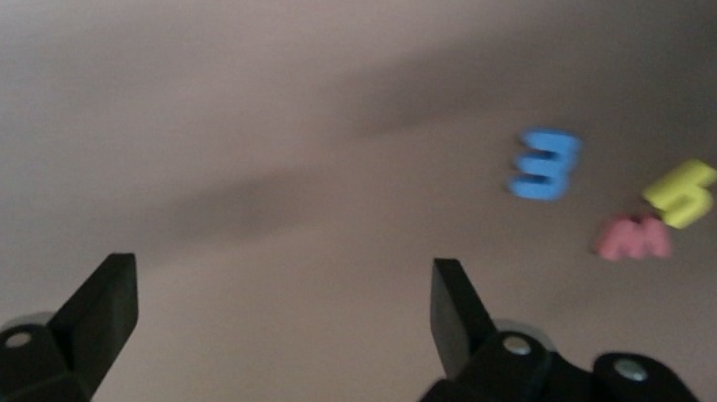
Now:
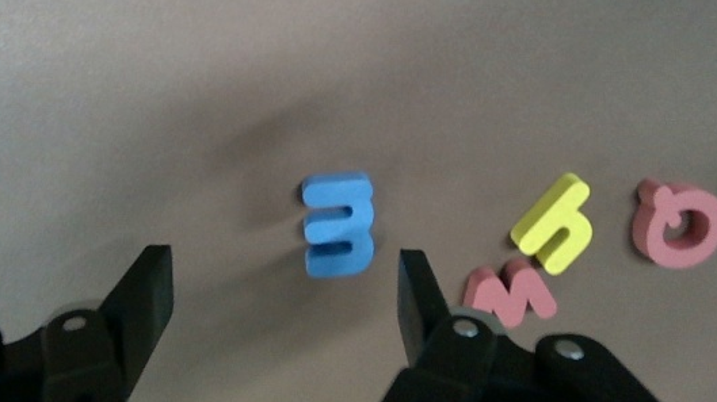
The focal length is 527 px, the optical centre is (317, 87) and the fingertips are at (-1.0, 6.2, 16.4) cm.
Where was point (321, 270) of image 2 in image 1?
[522, 192]
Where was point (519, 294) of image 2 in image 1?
[645, 236]
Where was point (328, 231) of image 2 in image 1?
[534, 166]
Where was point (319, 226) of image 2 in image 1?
[533, 161]
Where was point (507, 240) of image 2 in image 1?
[640, 195]
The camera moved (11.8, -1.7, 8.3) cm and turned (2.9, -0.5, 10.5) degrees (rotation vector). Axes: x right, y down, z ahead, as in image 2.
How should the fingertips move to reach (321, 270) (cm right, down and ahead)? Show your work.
Same point in image 1: (522, 192)
Lens distortion: small
With the camera's turn undone = (522, 192) rotated by (-2.9, 0.5, -10.5) degrees = (548, 180)
Shift in x = 548 - 321 = 227 px
Pixels from centre = 548 - 317 = 231 px
Depth = (focal length * move right - pixels from centre * move ahead) / shift = (527 * 11.8 - 231 * 8.3) / 227 = (6218.6 - 1917.3) / 227 = 4301.3 / 227 = 18.9 cm
Right of the camera = (x - centre x) * depth / focal length = (321 - 317) * 18.9 / 527 = 0.1 cm
Down from the camera = (y - centre y) * depth / focal length = (270 - 87) * 18.9 / 527 = 6.6 cm
Offset = (right, down, depth) - fingertips = (0.1, 6.6, 18.9) - (-1.0, 6.2, 16.4) = (1.1, 0.4, 2.5) cm
If I closed now, would that point be between the fingertips? no
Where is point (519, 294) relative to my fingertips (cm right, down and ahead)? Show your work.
Same point in image 1: (645, 236)
Lens distortion: small
With the camera's turn undone = (645, 236) rotated by (-2.9, 0.5, -10.5) degrees = (680, 202)
Shift in x = 680 - 519 = 161 px
Pixels from centre = 680 - 317 = 363 px
Depth = (focal length * move right - pixels from centre * move ahead) / shift = (527 * 11.8 - 363 * 8.3) / 161 = (6218.6 - 3012.9) / 161 = 3205.7 / 161 = 19.9 cm
Right of the camera = (x - centre x) * depth / focal length = (519 - 317) * 19.9 / 527 = 7.6 cm
Down from the camera = (y - centre y) * depth / focal length = (294 - 87) * 19.9 / 527 = 7.8 cm
Offset = (right, down, depth) - fingertips = (7.6, 7.8, 19.9) - (-1.0, 6.2, 16.4) = (8.6, 1.6, 3.5) cm
If I closed now, would that point be between the fingertips? no
